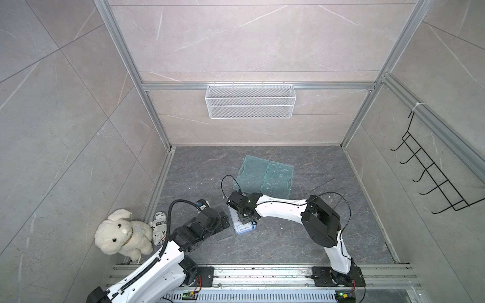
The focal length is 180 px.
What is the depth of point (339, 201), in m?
0.97
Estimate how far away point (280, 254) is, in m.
0.81
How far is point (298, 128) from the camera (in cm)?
116.8
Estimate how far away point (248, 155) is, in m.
1.17
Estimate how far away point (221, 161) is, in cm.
115.4
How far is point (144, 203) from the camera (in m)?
1.02
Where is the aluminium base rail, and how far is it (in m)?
(225, 277), 0.765 m
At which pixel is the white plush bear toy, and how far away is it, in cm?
(136, 239), 76.2 cm
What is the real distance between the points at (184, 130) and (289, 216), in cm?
89.0
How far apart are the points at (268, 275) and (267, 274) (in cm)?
0.4
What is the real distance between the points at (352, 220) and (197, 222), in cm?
75.2
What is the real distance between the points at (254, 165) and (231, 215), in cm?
35.3
